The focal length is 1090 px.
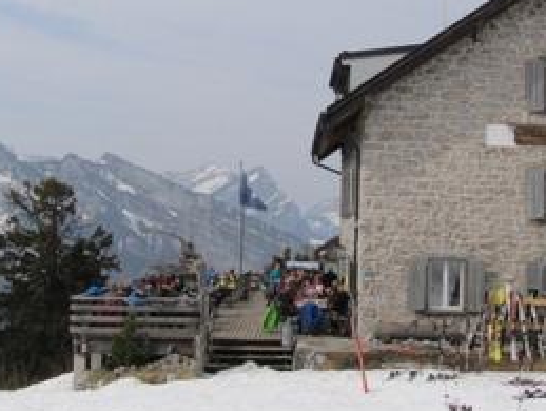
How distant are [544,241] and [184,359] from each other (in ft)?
26.8

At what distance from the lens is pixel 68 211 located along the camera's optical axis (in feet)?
156

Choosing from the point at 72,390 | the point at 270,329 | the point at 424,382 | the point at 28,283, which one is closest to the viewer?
the point at 424,382

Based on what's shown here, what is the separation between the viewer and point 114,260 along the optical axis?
1957 inches

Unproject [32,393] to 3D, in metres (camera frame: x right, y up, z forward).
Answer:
(-5.00, -3.90, 22.81)

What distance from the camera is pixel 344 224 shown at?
27.1 m

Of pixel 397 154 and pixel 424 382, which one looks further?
pixel 397 154

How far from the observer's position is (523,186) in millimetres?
23073

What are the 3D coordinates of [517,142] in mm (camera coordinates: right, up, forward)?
(5222, 1353, 23135)

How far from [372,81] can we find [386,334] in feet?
17.4

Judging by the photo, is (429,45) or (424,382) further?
(429,45)

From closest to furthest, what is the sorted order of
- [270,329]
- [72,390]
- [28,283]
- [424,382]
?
1. [424,382]
2. [72,390]
3. [270,329]
4. [28,283]

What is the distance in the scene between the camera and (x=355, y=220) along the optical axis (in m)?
24.5

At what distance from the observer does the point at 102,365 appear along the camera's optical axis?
24.4 m

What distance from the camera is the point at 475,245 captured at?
22951 mm

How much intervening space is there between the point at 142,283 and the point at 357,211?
10.4 metres

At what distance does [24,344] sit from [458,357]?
27.9 m

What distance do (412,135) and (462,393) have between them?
710 centimetres

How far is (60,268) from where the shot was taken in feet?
151

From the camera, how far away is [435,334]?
22550 millimetres

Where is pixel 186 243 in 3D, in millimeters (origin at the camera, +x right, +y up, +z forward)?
(-2910, -1271, 36679)

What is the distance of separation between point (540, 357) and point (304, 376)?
5.02 m

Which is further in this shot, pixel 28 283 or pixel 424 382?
pixel 28 283
